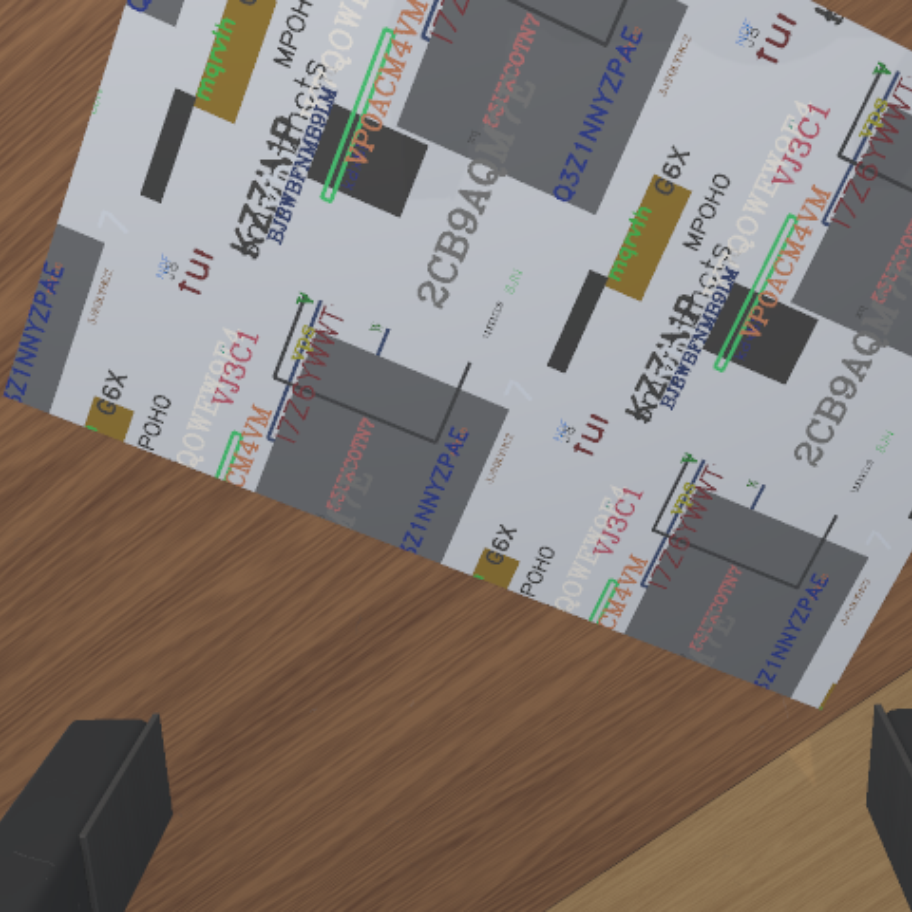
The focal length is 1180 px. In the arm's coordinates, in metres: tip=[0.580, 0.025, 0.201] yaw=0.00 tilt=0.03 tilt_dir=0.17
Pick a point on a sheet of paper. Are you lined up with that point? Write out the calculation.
Sheet of paper: at (567, 291)
Where the gripper would land: (513, 398)
Error right in the picture ≈ 0.018 m
Error up in the picture ≈ 0.035 m
Picture right, in the arm's axes = (cos(yaw), sin(yaw)) = (cos(0.00), sin(0.00)) = (1.000, 0.000)
Picture up, in the arm's axes = (-sin(yaw), cos(yaw)) = (0.000, 1.000)
Move = error right × picture right + error up × picture up = 0.018 × (1.000, 0.000) + 0.035 × (0.000, 1.000) = (0.018, 0.035) m
Goal = tip + move = (0.580, 0.025) + (0.018, 0.035) = (0.598, 0.060) m
Distance to move = √(0.018² + 0.035²) = 0.039 m
Lined up (within 0.02 m)? 0.039 ≥ 0.02, so no
